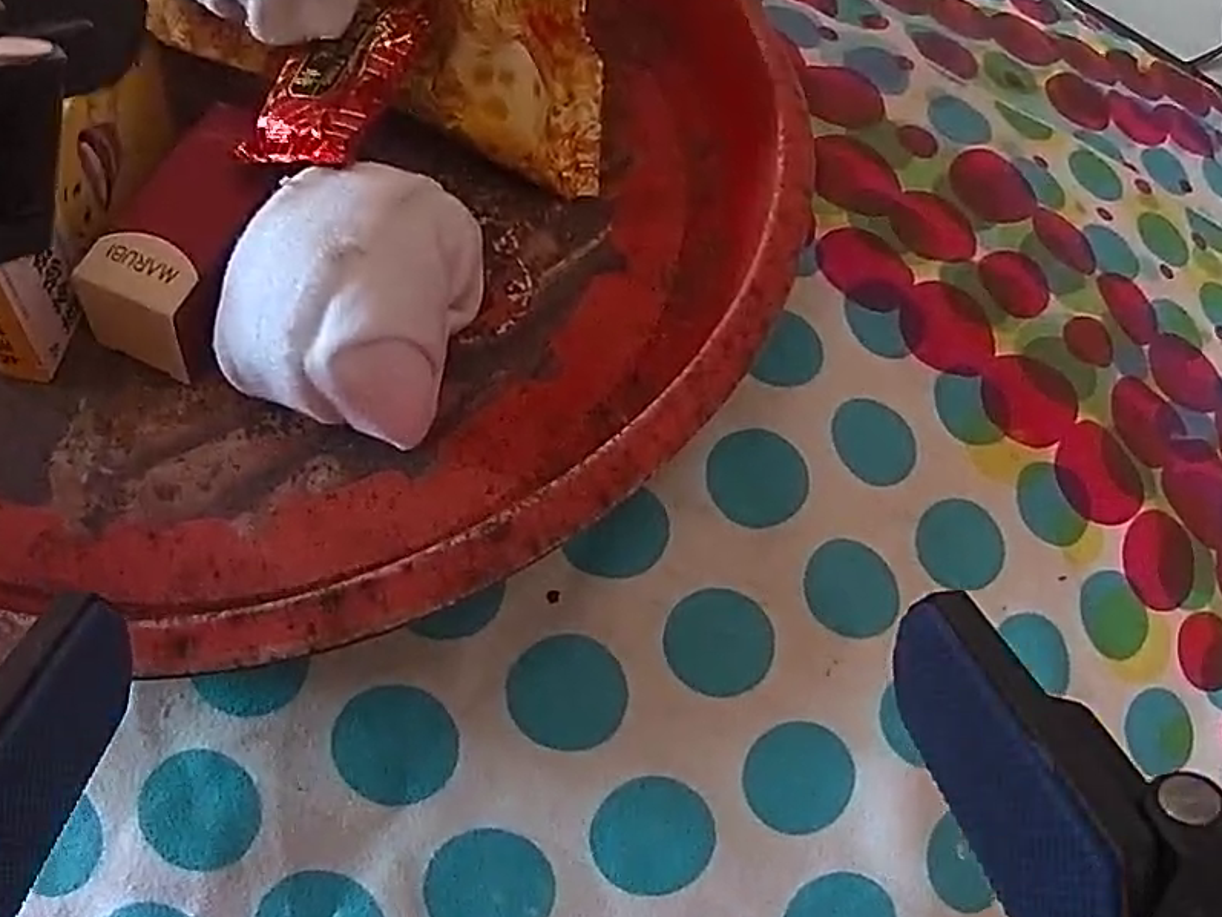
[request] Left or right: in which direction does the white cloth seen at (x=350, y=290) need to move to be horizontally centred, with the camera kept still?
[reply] right
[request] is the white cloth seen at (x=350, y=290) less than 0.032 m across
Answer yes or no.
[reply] no
